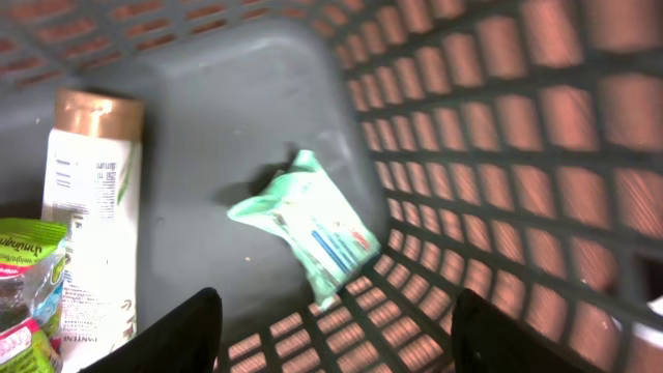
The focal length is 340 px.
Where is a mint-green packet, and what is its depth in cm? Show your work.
Pixel: (300, 208)
Endpoints: (270, 184), (358, 270)
Span in pixels = √((358 − 270)² + (270 − 184)²) = 123 px
Actual span ≈ 10.1 cm
Depth = focal length × actual span ÷ span in pixels = 340 × 10.1 ÷ 123 = 27.9 cm
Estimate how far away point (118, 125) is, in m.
0.21
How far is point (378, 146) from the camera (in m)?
0.27
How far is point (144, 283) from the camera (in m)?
0.26
